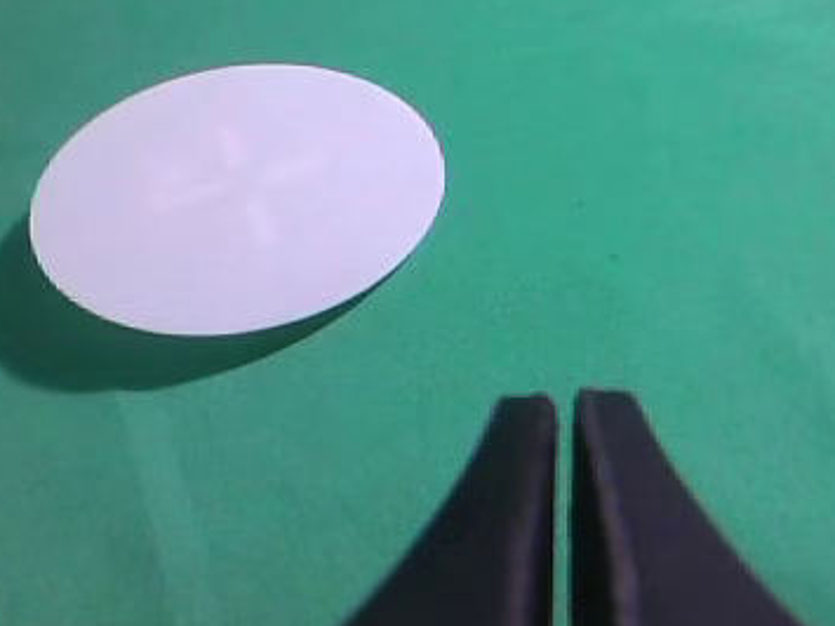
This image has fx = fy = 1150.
How far into the scene is the white round plate at x=236, y=198, counting from the camera in cm?
Answer: In this image, the depth of the white round plate at x=236, y=198 is roughly 33.8 cm.
Is the gripper's aim off the white round plate at x=236, y=198 by no more than 5 cm? Write 1 for yes and 0 for no.
Answer: 0
